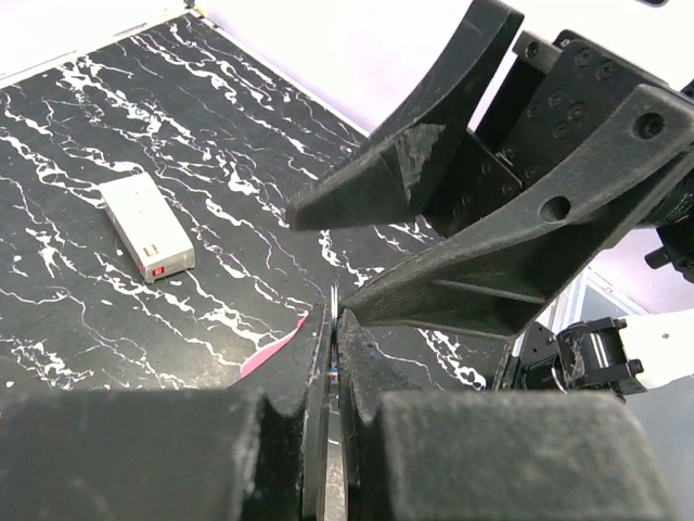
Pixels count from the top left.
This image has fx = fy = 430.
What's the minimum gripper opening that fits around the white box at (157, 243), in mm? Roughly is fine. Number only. 57
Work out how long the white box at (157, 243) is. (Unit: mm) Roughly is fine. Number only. 118
